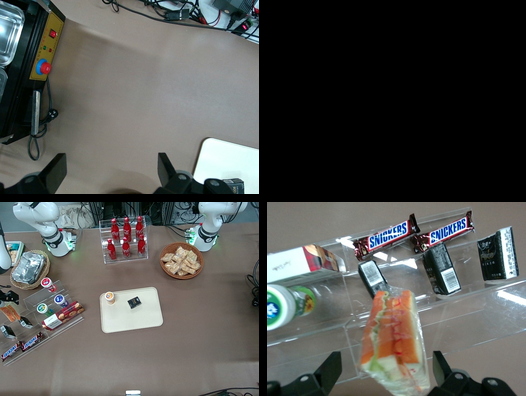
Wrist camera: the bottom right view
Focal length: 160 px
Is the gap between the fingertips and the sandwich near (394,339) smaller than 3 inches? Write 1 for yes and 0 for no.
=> 1
